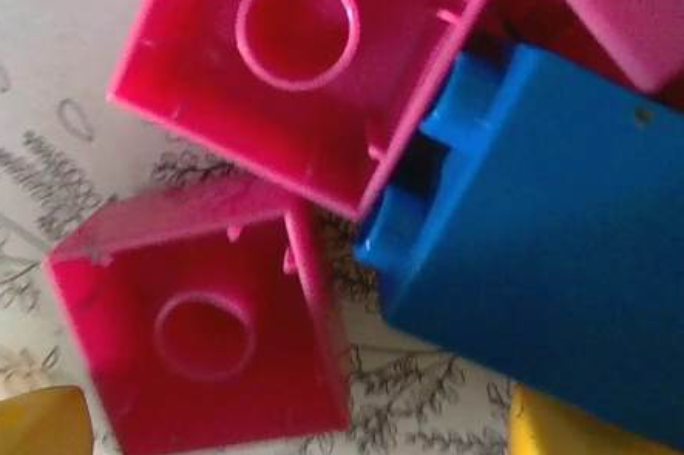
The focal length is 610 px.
After a horizontal flip of the picture, which one should I tell a viewer is the rightmost, the upturned pink lego located at (204,332) or the blue lego located at (582,232)?
the upturned pink lego
If this photo were flipped horizontally, which side of the upturned pink lego located at (204,332) would the blue lego located at (582,232) appear on, right or left?
left
